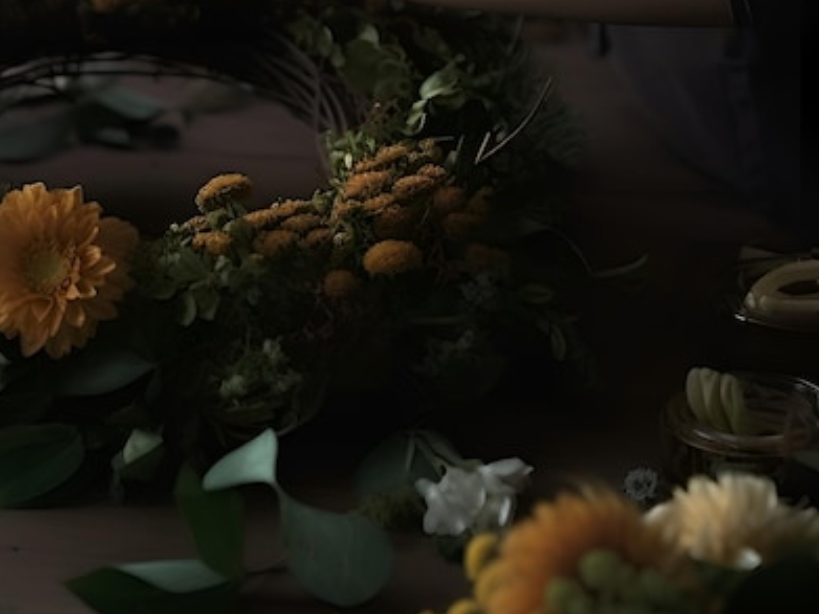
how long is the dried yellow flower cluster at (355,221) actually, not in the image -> around 13.4 centimeters
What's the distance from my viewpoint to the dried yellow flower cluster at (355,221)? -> The camera is 113.8 centimeters from the dried yellow flower cluster at (355,221).
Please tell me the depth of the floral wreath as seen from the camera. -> 112.6 centimeters or so.
